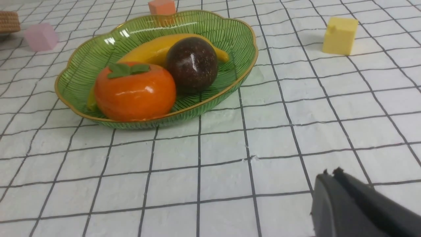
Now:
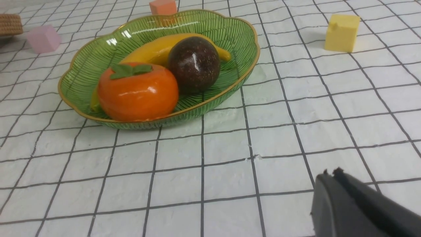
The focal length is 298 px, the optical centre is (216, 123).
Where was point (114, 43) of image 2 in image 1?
[112, 42]
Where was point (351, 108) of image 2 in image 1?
[348, 110]
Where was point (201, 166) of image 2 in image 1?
[198, 167]
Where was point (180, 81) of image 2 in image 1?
[177, 81]
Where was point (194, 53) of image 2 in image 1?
[192, 53]
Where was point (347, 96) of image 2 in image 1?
[344, 98]
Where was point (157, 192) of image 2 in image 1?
[153, 192]
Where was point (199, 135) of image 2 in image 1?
[196, 136]
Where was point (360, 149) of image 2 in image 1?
[357, 151]
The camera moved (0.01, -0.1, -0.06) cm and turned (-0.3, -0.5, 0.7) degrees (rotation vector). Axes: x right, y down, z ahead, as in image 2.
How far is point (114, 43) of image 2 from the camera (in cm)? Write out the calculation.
In image 1: (112, 42)
Lens distortion: small
Corrected for the turn = (112, 42) rotated by (0.3, 0.5, -0.7) degrees = (114, 42)
Shift in y = 42 − 43 = -1 px, too small to triangulate
Estimated depth ≈ 43.5 cm
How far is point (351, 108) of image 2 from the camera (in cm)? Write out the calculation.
In image 1: (348, 110)
Lens distortion: small
Corrected for the turn = (348, 110) rotated by (0.3, 0.5, -0.7) degrees = (351, 107)
Shift in y = 107 − 108 = -1 px, too small to triangulate
Estimated depth ≈ 30.8 cm
